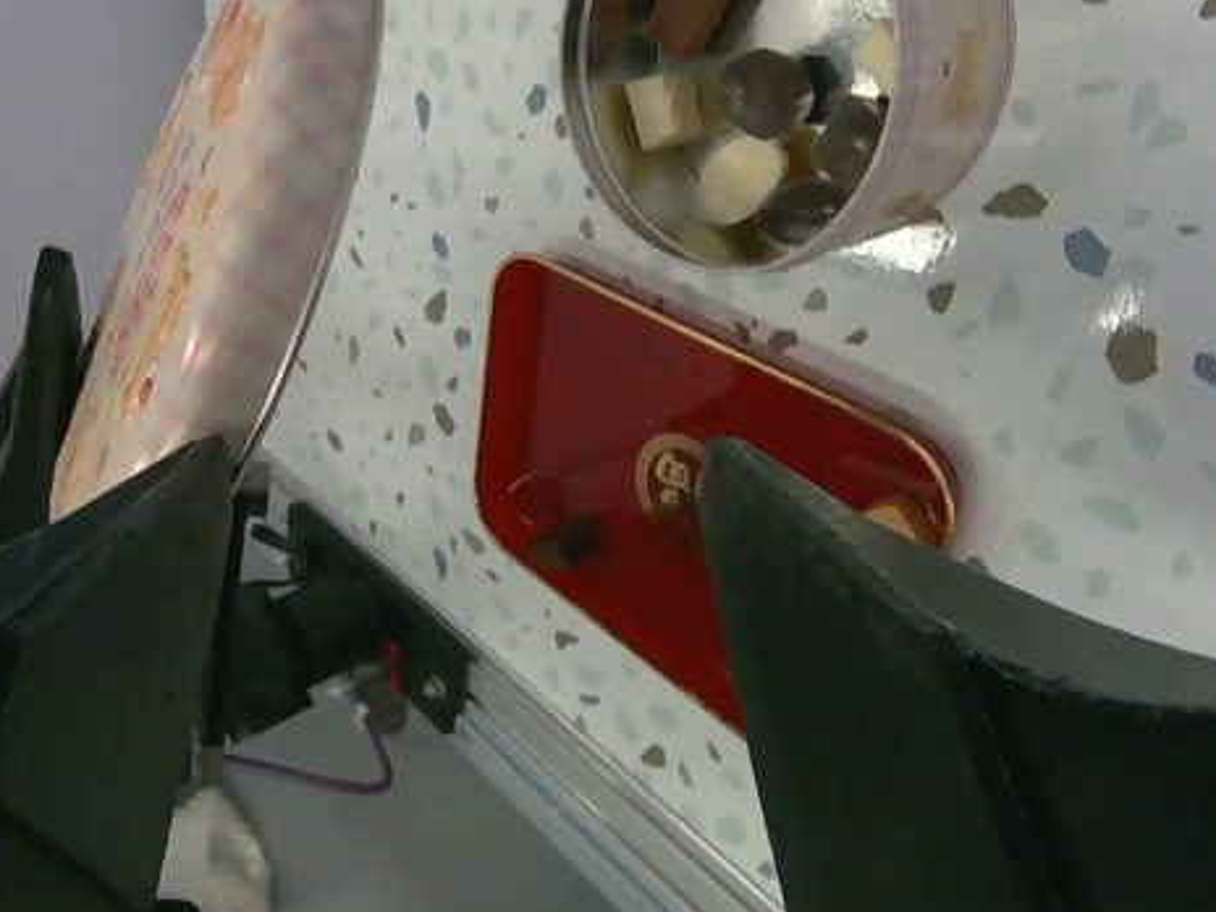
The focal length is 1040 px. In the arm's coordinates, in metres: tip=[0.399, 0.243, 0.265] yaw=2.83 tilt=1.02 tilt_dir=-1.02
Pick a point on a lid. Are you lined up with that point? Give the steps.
Lid: at (205, 197)
Where the gripper would land, going straight down: (1134, 239)
Error right in the picture ≈ -0.041 m
Error up in the picture ≈ 0.034 m
Picture right, in the arm's axes = (cos(yaw), sin(yaw)) = (cos(2.83), sin(2.83)) = (-0.952, 0.307)
Picture up, in the arm's axes = (-sin(yaw), cos(yaw)) = (-0.307, -0.952)
Move = error right × picture right + error up × picture up = -0.041 × (-0.952, 0.307) + 0.034 × (-0.307, -0.952) = (0.029, -0.045) m
Target = tip + move = (0.399, 0.243) + (0.029, -0.045) = (0.428, 0.198) m
Distance to move = √(0.029² + (-0.045)²) = 0.054 m
Lined up (within 0.02 m)? 0.054 ≥ 0.02, so no
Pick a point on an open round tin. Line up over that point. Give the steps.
Open round tin: at (808, 40)
Where the gripper would land, going straight down: (1134, 239)
Error right in the picture ≈ -0.111 m
Error up in the picture ≈ 0.055 m
Picture right, in the arm's axes = (cos(yaw), sin(yaw)) = (cos(2.83), sin(2.83)) = (-0.952, 0.307)
Picture up, in the arm's axes = (-sin(yaw), cos(yaw)) = (-0.307, -0.952)
Move = error right × picture right + error up × picture up = -0.111 × (-0.952, 0.307) + 0.055 × (-0.307, -0.952) = (0.089, -0.086) m
Target = tip + move = (0.399, 0.243) + (0.089, -0.086) = (0.488, 0.157) m
Distance to move = √(0.089² + (-0.086)²) = 0.124 m
Lined up before the move (within 0.02 m)? 0.124 ≥ 0.02, so no
